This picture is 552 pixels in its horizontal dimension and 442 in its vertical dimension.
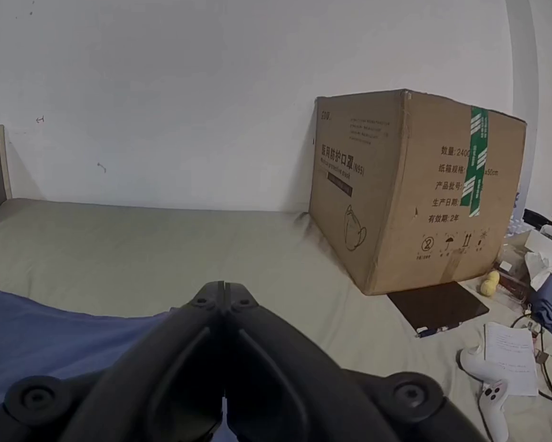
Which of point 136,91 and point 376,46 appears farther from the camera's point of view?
point 376,46

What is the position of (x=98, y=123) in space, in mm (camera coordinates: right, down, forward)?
(-738, -394, 906)

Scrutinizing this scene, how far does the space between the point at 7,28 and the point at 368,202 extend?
5.621 ft

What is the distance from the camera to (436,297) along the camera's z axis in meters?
0.657

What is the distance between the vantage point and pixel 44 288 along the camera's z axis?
47.5cm

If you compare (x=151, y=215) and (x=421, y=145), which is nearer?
(x=421, y=145)

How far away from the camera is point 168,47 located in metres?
0.849

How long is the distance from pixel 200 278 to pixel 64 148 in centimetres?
90.3

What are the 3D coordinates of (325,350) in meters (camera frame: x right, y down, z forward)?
(0.103, 0.250, 0.493)

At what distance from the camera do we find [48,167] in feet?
3.032

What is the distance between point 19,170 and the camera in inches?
34.98

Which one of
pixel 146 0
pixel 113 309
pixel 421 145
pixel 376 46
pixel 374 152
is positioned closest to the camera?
pixel 113 309

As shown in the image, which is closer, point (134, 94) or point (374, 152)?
point (374, 152)

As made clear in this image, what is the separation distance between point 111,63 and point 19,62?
0.528 metres

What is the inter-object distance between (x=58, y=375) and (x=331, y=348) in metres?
0.486

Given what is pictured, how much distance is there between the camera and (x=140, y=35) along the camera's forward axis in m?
0.801

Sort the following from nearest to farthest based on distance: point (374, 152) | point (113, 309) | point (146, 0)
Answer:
point (113, 309)
point (374, 152)
point (146, 0)

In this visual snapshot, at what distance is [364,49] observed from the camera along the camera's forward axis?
985 mm

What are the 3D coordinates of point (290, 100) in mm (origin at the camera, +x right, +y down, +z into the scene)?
(71, -483, 1027)

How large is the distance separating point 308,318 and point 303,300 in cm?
6.4

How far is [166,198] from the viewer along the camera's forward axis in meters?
1.090

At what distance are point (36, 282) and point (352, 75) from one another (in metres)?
1.331

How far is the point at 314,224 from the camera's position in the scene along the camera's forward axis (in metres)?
1.081
